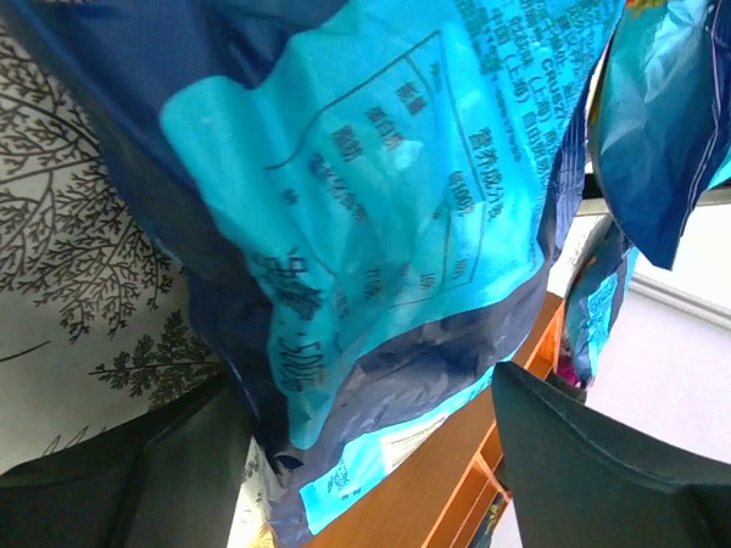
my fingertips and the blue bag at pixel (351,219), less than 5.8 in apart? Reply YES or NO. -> YES
